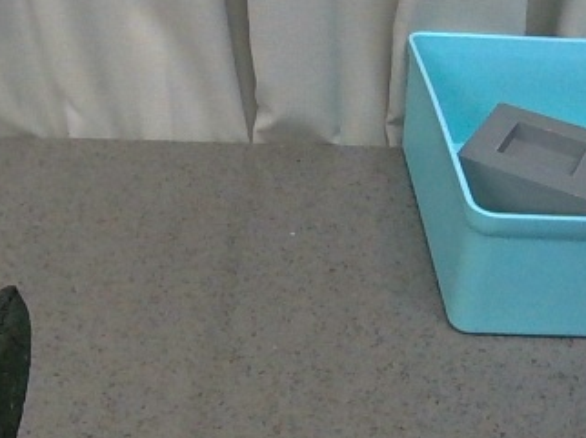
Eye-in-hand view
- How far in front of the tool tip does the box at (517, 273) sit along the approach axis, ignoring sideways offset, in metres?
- 0.253 m
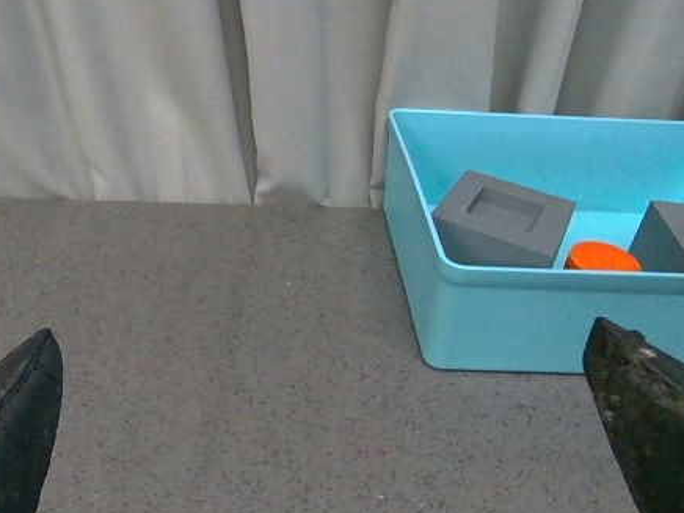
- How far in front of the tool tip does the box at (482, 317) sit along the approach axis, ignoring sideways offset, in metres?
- 0.252 m
